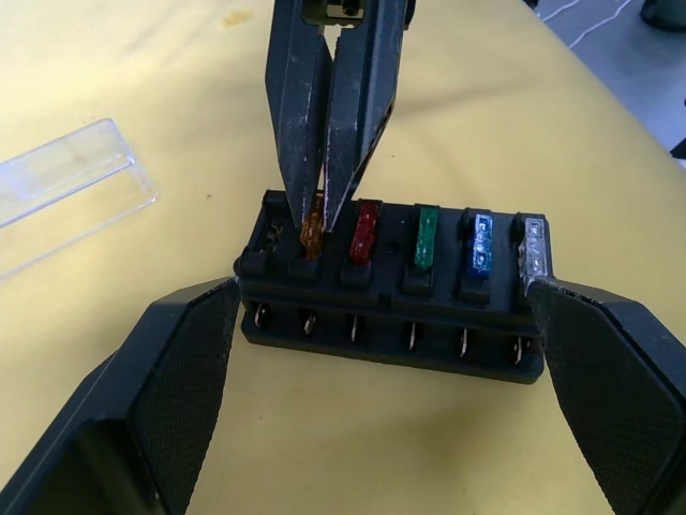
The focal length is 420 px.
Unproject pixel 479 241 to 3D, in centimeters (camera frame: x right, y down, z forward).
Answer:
(3.8, -0.5, 11.7)

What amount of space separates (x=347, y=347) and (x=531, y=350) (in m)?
0.053

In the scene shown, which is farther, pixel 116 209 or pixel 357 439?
pixel 116 209

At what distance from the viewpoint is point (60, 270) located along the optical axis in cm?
16.5

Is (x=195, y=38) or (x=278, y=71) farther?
(x=195, y=38)

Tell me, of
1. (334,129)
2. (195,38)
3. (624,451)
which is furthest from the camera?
(195,38)

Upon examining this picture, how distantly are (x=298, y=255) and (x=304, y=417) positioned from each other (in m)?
0.049

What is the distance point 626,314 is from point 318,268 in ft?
0.242

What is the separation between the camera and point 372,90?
0.352 ft

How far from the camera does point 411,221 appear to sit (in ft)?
0.420

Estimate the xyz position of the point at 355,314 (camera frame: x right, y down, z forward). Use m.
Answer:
(0.004, 0.016, 0.123)

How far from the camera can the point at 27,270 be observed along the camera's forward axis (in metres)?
0.166

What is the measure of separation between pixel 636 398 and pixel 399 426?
7.1 cm

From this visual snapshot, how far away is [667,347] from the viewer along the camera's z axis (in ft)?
0.211

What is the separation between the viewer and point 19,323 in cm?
15.3

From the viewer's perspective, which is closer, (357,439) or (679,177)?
(357,439)

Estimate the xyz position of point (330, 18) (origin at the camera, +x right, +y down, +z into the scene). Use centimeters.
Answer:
(-0.3, -6.6, 11.5)

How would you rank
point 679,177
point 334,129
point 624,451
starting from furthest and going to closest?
point 679,177 > point 334,129 > point 624,451

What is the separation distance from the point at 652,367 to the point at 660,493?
18mm

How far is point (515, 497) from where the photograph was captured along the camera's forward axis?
10.9 centimetres

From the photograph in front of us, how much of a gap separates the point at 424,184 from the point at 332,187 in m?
0.073

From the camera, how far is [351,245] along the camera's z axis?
122mm

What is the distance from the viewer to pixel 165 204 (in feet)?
0.584
